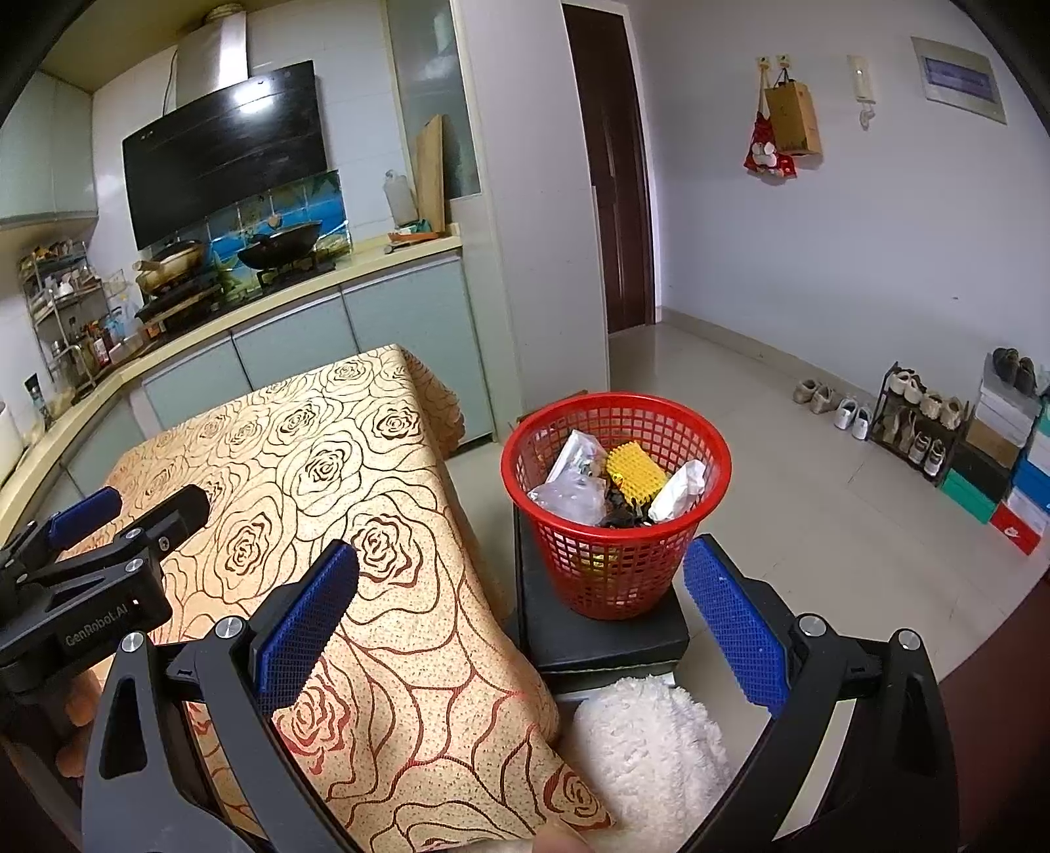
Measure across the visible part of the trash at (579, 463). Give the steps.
Physical span ~ 4.9 cm
Opposite edges: (560, 454), (601, 474)
Span in pixels = sqrt((601 - 560)**2 + (474 - 454)**2) = 46 px
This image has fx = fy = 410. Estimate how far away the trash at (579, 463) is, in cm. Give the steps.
Distance = focal length * physical span / span in pixels = 410 * 4.9 / 46 = 43.7 cm
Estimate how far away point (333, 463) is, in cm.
38.6
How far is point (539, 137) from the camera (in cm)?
82.4
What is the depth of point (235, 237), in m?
1.175
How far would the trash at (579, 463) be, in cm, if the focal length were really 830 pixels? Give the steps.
Distance = focal length * physical span / span in pixels = 830 * 4.9 / 46 = 88.4 cm
